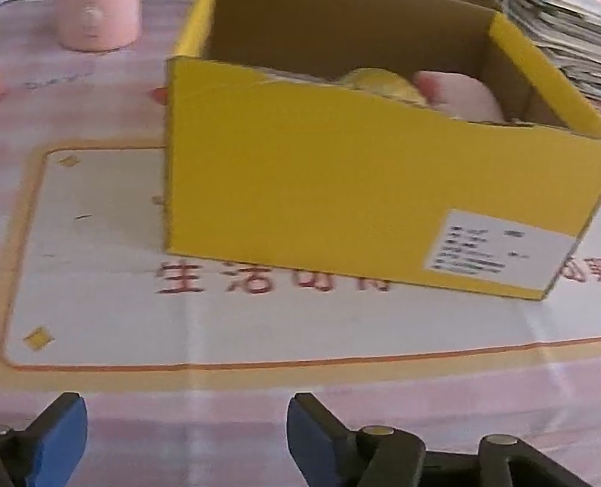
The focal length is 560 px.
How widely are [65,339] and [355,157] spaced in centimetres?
16.7

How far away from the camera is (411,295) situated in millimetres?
324

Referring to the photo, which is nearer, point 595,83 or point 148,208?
point 148,208

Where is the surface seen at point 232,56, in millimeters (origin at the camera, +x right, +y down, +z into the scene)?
(-52, -155, 448)

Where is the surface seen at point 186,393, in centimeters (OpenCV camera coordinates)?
(-5.1, 6.9, 24.8)

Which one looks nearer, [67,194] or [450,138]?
[450,138]

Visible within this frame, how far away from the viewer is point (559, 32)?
594 mm

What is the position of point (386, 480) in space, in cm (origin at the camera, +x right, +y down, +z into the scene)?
(1.4, 3.5, 8.0)

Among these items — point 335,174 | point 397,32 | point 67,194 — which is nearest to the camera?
point 335,174

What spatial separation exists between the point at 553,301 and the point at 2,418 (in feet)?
1.088

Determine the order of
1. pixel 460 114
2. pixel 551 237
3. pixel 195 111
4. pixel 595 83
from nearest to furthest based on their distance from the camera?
pixel 195 111
pixel 551 237
pixel 460 114
pixel 595 83

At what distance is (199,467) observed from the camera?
256 mm

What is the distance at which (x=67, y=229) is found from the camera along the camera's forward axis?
12.34 inches

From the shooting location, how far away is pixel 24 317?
25.9 centimetres

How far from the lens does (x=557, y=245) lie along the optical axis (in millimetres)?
313

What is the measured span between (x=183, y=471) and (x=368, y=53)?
35.2 centimetres

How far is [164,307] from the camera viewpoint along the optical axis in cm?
28.3

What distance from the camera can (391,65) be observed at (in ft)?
1.503

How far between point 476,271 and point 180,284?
0.561ft

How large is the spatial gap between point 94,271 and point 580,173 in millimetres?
272

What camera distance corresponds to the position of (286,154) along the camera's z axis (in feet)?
0.881

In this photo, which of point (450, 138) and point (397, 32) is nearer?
point (450, 138)

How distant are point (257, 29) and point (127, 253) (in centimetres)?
22.9
